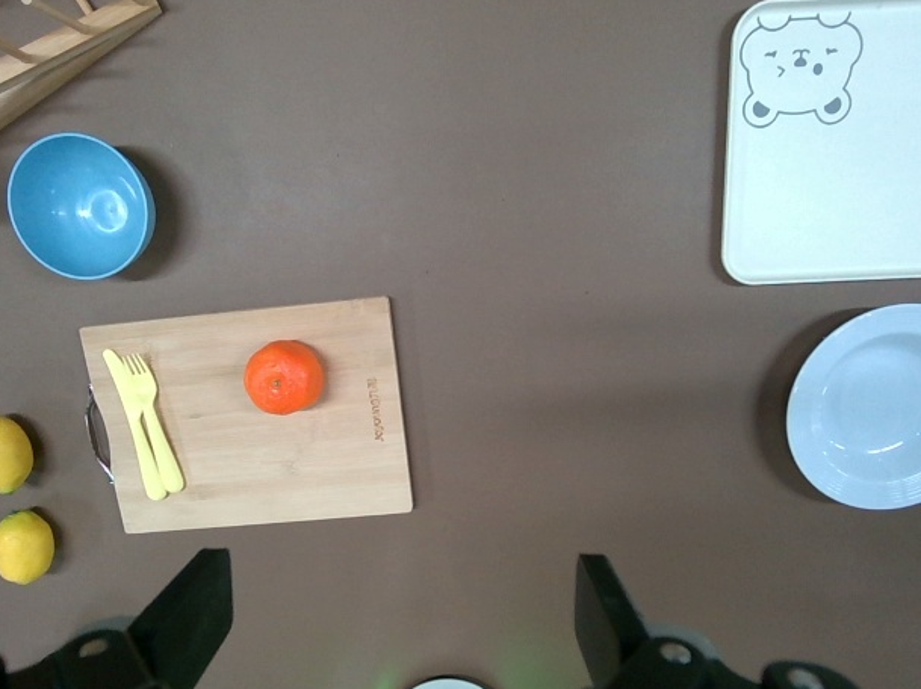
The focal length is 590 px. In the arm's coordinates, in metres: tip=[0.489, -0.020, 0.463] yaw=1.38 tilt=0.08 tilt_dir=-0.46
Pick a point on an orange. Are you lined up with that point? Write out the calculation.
Orange: at (286, 375)
Where the gripper would land: (441, 352)
Error right in the image ≈ -0.148 m
Error up in the image ≈ -0.010 m
Image right, in the arm's axes = (cos(yaw), sin(yaw)) = (cos(1.38), sin(1.38)) = (0.190, 0.982)
Image up, in the arm's axes = (-sin(yaw), cos(yaw)) = (-0.982, 0.190)
Move = error right × image right + error up × image up = -0.148 × (0.190, 0.982) + (-0.010) × (-0.982, 0.190) = (-0.018, -0.147) m
Goal = tip + move = (0.489, -0.020) + (-0.018, -0.147) = (0.471, -0.167) m
Length of the move = √((-0.018)² + (-0.147)²) = 0.148 m
Lined up (within 0.02 m)? 0.148 ≥ 0.02, so no
